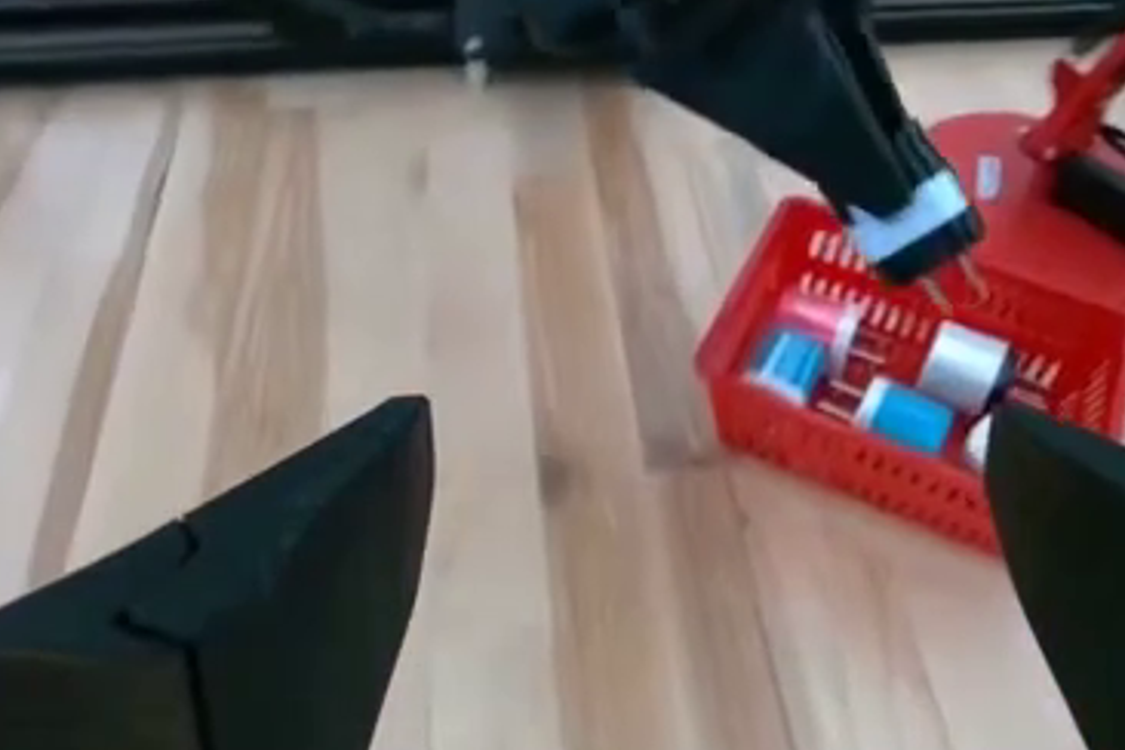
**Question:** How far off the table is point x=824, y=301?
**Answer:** Its height is 2.6 cm.

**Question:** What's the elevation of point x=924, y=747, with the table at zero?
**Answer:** Its height is 0.0 cm.

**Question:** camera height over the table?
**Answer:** The camera is at 35.4 cm.

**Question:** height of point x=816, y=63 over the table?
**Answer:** Its height is 20.2 cm.

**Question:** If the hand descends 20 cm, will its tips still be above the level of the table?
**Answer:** yes

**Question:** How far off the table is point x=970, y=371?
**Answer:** It's 3.1 cm up.

